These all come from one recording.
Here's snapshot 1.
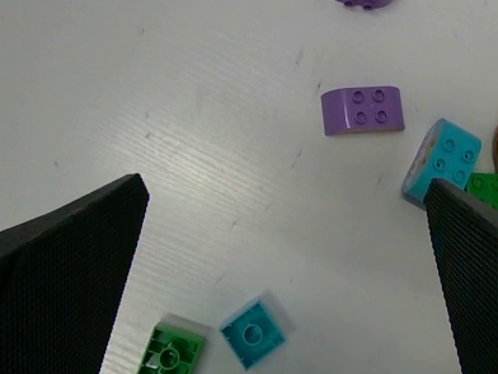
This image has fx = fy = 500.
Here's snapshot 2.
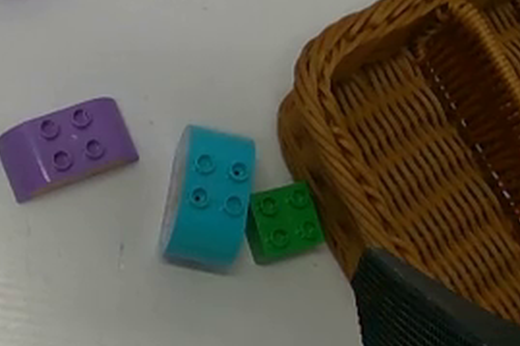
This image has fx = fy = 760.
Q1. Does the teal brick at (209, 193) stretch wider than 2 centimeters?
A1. yep

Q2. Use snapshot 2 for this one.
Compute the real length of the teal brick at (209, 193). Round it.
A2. about 6 centimeters

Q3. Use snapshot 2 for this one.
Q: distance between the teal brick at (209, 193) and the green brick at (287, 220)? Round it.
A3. about 5 centimeters

